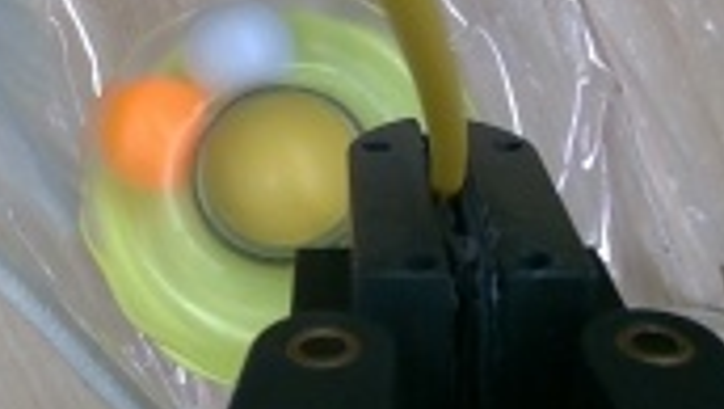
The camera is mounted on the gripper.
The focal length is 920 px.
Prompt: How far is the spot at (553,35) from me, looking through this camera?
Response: 33.9 cm.

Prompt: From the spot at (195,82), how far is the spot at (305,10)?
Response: 2.7 cm.

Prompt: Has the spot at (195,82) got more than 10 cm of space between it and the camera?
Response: Yes.

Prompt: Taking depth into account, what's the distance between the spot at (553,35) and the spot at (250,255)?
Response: 20.0 cm.

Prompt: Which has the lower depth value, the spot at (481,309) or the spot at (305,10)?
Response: The spot at (481,309).

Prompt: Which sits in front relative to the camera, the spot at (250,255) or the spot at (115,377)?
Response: The spot at (250,255).

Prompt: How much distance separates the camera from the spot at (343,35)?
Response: 18.8 cm.

